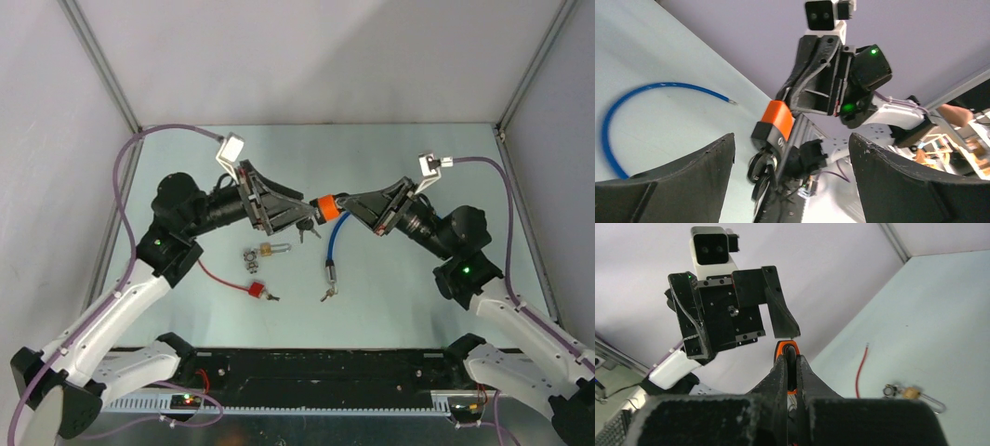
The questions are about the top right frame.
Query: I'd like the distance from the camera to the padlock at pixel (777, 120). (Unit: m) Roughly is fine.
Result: ~0.17 meters.
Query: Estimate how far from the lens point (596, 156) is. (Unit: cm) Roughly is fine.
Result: ~36 centimeters.
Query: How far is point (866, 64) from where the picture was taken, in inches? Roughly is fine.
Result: ~12 inches.
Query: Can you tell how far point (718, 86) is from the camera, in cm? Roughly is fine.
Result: ~67 centimeters.
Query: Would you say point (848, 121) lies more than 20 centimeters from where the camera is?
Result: Yes.
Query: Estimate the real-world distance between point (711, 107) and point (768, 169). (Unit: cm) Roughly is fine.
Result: ~49 centimeters.
